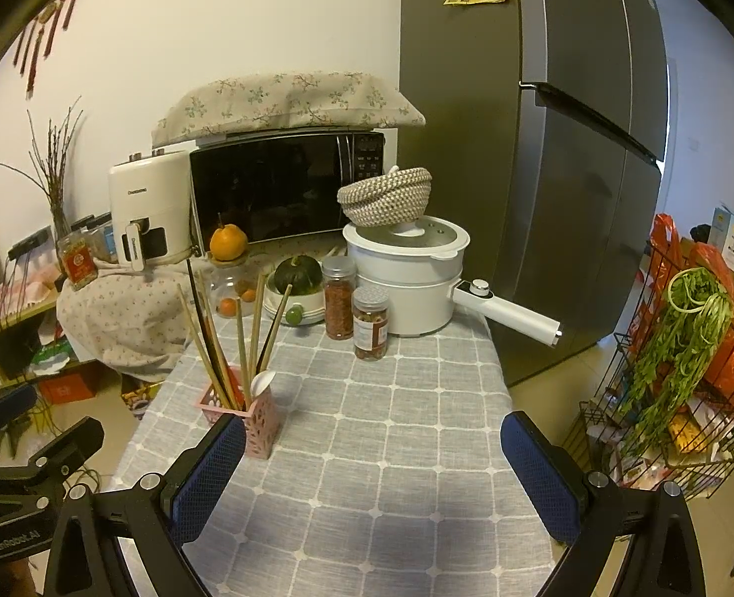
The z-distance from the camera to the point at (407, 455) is 14.2 in.
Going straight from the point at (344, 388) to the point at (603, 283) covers 34.9 in.
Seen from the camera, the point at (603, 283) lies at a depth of 30.8 in.
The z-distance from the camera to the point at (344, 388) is 18.3 in.
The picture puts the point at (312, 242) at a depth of 29.9 in.
